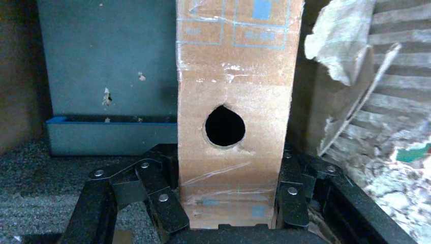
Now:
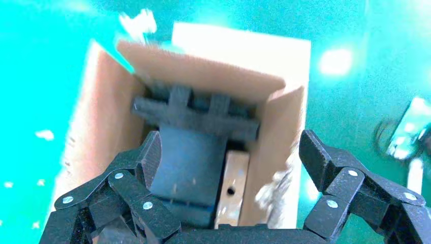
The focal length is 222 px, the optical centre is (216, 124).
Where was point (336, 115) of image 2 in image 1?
out of view
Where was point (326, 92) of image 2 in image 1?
out of view
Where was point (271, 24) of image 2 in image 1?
out of view
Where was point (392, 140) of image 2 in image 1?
out of view
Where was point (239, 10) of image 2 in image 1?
out of view
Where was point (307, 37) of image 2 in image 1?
out of view
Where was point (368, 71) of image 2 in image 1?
out of view
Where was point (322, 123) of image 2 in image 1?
out of view
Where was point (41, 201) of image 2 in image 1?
out of view
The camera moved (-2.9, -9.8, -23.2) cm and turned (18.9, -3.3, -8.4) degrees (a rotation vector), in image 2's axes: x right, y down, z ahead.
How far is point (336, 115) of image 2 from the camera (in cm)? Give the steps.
Same point in image 1: out of view, so can't triangulate
Estimated depth ~ 49.0 cm
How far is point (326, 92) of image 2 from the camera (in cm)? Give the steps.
Same point in image 1: out of view, so can't triangulate
Estimated depth ~ 48.6 cm
